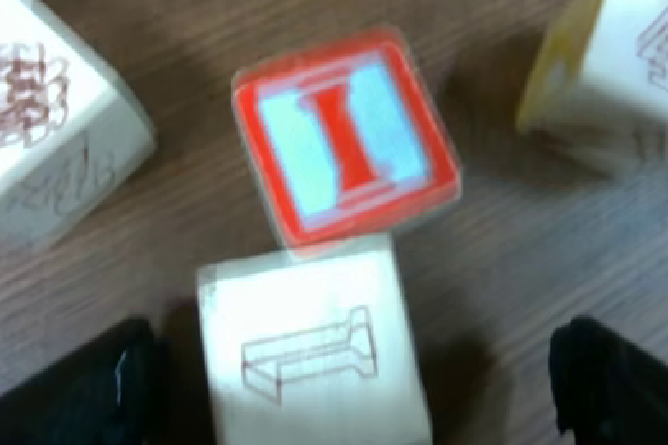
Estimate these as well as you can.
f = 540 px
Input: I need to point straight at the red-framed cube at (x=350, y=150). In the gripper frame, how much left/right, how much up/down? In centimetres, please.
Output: Move 0.1 centimetres left and 3.4 centimetres up.
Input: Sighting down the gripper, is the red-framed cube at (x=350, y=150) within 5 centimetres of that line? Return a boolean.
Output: true
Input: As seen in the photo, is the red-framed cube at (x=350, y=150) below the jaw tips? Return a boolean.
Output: False.
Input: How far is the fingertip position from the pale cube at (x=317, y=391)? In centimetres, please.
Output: 1.8 centimetres away.
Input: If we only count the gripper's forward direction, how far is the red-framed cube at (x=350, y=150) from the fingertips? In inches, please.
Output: About 0.4 inches.
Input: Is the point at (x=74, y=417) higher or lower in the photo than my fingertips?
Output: In the photo, the point at (x=74, y=417) appears lower than the fingertips.
